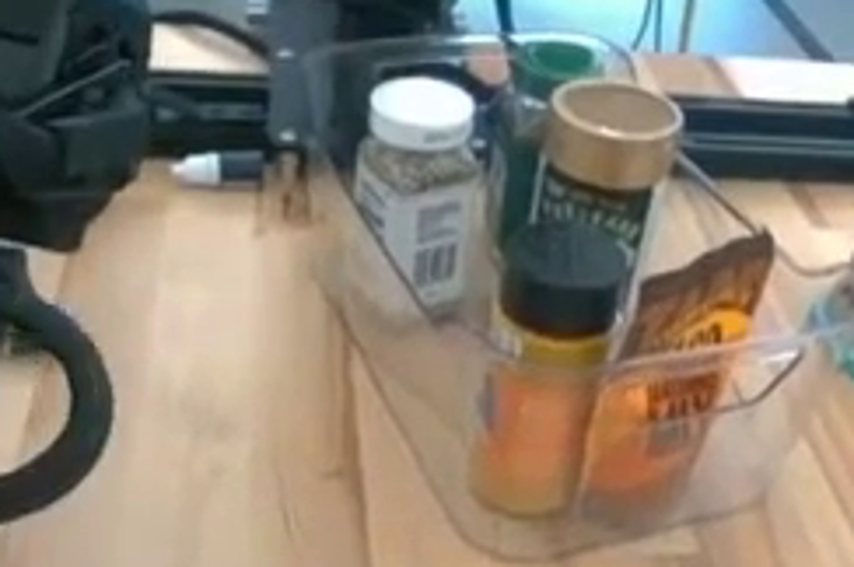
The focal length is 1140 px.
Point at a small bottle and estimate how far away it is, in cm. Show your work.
Position in the image: (568, 267)
Endpoints: (520, 517), (573, 224)
Size in the image = √((573 − 520)² + (517 − 224)²) = 298 px
Actual size ≈ 11.3 cm
Depth = focal length × actual size / size in the image = 1140 × 11.3 / 298 = 43.2 cm
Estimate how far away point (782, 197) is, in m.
0.70
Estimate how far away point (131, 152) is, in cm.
30.1
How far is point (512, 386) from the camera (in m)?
0.40
